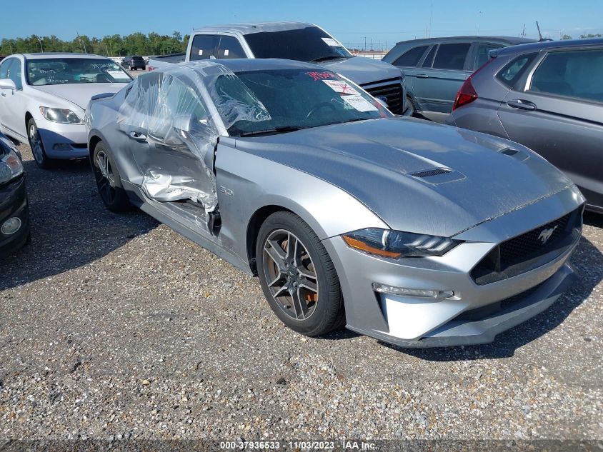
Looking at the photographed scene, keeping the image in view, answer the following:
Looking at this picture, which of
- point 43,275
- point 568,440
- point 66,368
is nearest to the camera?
point 568,440

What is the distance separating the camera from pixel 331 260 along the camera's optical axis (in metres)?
2.56

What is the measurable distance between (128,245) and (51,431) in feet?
7.50

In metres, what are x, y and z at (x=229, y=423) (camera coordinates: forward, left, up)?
(2.35, 0.34, -0.94)

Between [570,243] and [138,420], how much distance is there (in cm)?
251

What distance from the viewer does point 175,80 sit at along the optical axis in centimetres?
401

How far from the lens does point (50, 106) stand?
6811mm

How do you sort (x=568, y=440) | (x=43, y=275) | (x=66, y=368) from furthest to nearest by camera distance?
(x=43, y=275) → (x=66, y=368) → (x=568, y=440)

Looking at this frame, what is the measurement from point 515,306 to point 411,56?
723 cm

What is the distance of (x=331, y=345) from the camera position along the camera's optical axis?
2896mm

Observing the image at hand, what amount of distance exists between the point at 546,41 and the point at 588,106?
3.40 feet

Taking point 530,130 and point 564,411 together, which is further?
point 530,130

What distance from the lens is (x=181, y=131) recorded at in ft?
12.2

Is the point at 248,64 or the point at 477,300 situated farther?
the point at 248,64

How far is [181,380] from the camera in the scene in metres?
2.66

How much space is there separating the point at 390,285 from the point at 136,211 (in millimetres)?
3646

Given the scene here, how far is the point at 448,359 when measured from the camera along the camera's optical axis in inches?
108

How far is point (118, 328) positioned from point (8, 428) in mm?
883

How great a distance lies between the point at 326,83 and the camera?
13.4 ft

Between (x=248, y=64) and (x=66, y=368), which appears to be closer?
(x=66, y=368)

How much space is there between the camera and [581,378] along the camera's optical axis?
2542mm

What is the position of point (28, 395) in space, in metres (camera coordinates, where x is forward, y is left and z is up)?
(2.59, 1.42, -0.89)

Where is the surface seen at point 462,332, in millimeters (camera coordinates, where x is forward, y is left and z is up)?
(2413, -786, -519)
